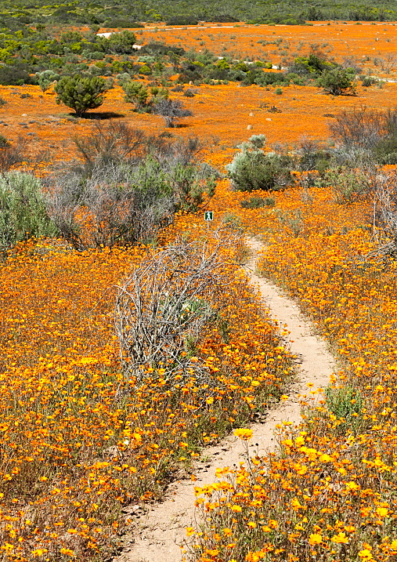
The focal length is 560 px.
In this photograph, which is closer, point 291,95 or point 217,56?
point 291,95

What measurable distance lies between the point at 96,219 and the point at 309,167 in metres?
10.3

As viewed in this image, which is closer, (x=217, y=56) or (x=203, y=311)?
(x=203, y=311)

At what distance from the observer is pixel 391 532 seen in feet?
12.1

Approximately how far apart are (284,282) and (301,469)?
6.64 m

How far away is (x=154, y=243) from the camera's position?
1163 cm

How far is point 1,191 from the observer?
39.9 ft

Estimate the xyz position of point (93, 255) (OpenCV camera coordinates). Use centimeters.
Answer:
(-206, -51, 1097)

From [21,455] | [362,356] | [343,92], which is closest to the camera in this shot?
[21,455]

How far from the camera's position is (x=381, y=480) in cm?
409

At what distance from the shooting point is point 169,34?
61494 millimetres

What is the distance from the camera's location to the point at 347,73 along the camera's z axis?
43.7 meters

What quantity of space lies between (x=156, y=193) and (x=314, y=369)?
294 inches

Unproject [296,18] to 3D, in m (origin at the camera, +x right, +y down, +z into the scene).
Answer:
(13.97, -37.44, 80.42)

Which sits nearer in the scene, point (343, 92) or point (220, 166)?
point (220, 166)

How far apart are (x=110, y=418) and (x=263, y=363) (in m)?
2.16

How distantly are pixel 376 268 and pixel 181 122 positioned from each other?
72.2 feet

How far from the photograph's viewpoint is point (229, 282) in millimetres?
7978

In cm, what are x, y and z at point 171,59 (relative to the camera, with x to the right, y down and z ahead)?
(-230, -1852, 4702)

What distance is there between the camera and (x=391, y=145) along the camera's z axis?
19186mm

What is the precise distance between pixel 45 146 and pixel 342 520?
21581mm

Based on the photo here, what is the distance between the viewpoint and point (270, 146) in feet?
77.1

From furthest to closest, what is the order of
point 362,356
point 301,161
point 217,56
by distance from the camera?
point 217,56 → point 301,161 → point 362,356
